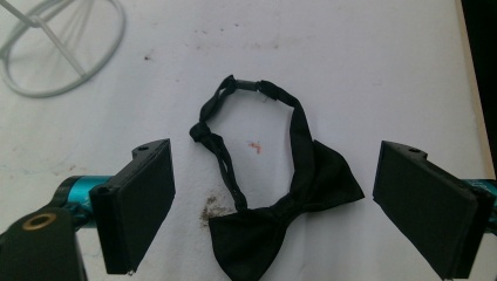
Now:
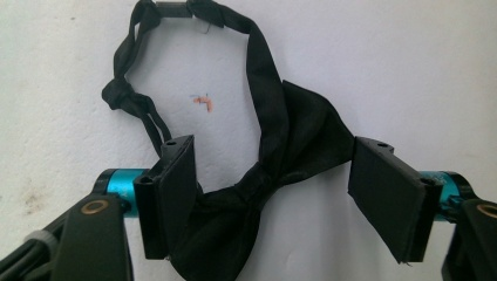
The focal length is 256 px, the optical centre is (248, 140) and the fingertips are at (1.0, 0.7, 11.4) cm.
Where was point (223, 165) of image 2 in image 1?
[262, 192]
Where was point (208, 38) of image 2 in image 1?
[265, 105]
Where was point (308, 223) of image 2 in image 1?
[321, 246]
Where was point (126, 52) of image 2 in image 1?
[211, 106]
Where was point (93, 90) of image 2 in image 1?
[180, 127]
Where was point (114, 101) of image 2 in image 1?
[197, 136]
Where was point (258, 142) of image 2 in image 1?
[291, 179]
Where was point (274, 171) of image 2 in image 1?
[300, 199]
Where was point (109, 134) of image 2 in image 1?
[185, 158]
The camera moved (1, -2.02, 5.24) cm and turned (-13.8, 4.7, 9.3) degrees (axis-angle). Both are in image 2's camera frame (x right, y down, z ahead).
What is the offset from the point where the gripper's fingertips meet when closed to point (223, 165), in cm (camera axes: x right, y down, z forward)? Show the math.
Match in image 1: (262, 192)
Lens distortion: small
Without the rotation = (262, 192) rotated by (13.8, -4.7, -9.3) degrees = (244, 129)
Shift in y = 129 − 165 = -36 px
Pixels from centre = 129 − 140 = -11 px
Depth = (focal length × move down − pixels from centre × move ahead) ÷ shift = (256 × (-2.02) − (-11) × 5.24) ÷ (-36) = (-517.12 − (-57.64)) ÷ (-36) = -459.48 ÷ (-36) = 12.8 cm
Right of the camera = (x − centre x) × depth ÷ focal length = (223 − 248) × 12.8 ÷ 256 = -1.2 cm
Down from the camera = (y − centre y) × depth ÷ focal length = (165 − 140) × 12.8 ÷ 256 = 1.2 cm
Offset = (right, down, depth) − fingertips = (-1.2, 1.2, 12.8) − (1.0, 0.7, 11.4) = (-2.2, 0.5, 1.4) cm
Between the fingers? maybe
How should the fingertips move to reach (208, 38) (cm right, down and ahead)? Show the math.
Match in image 1: (265, 105)
Lens distortion: small
Without the rotation = (265, 105) rotated by (13.8, -4.7, -9.3) degrees = (233, 38)
Shift in x = 233 − 208 = 25 px
Pixels from centre = 233 − 248 = -15 px
Depth = (focal length × move right − pixels from centre × move ahead) ÷ shift = (256 × 1 − (-15) × 5.24) ÷ 25 = (256 − (-78.6)) ÷ 25 = 334.6 ÷ 25 = 13.4 cm
Right of the camera = (x − centre x) × depth ÷ focal length = (208 − 248) × 13.4 ÷ 256 = -2.1 cm
Down from the camera = (y − centre y) × depth ÷ focal length = (38 − 140) × 13.4 ÷ 256 = -5.3 cm
Offset = (right, down, depth) − fingertips = (-2.1, -5.3, 13.4) − (1.0, 0.7, 11.4) = (-3.1, -6.0, 2.0) cm
Between the fingers? no
